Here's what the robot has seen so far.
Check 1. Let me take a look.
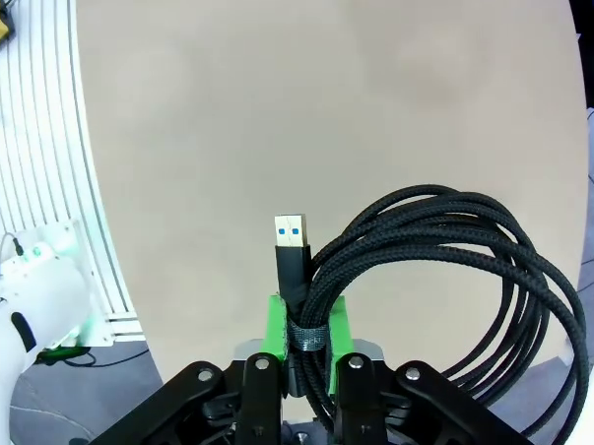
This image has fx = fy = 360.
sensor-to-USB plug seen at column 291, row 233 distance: 0.131 m
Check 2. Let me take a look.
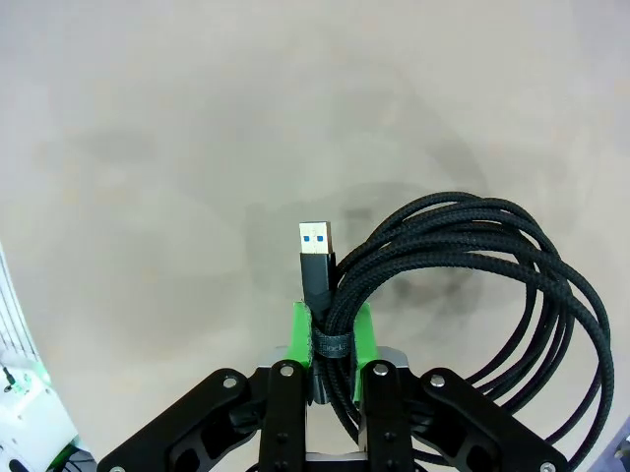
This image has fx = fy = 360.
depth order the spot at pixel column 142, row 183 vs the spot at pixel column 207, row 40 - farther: the spot at pixel column 142, row 183
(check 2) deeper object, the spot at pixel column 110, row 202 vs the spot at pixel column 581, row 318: the spot at pixel column 110, row 202
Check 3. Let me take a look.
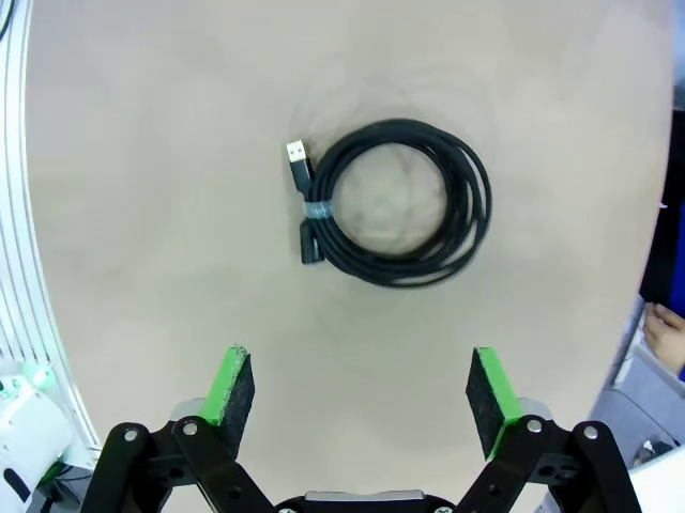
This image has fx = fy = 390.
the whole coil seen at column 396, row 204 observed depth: 0.283 m
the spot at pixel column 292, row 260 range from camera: 0.292 m
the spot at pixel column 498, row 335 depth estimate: 0.335 m
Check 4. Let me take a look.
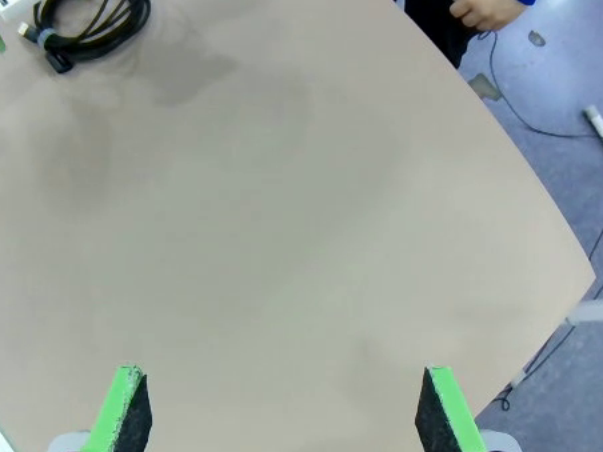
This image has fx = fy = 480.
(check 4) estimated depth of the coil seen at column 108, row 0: 0.466 m
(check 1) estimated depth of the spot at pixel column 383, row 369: 0.102 m
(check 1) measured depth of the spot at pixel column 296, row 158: 0.352 m
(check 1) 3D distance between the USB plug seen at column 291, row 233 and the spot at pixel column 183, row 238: 0.272 m
